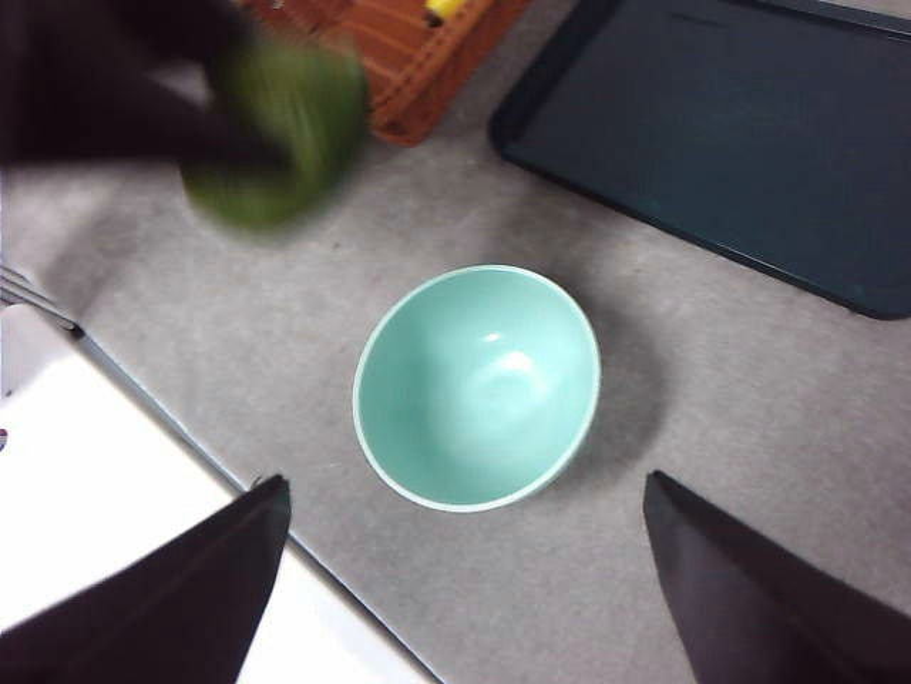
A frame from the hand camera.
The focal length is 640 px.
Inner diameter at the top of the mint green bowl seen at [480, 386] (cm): 11.3cm
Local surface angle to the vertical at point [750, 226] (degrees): 89°
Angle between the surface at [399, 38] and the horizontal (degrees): 3°
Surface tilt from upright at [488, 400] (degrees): 87°
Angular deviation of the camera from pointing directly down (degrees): 30°
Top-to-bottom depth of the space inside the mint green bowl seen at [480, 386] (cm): 5.3cm
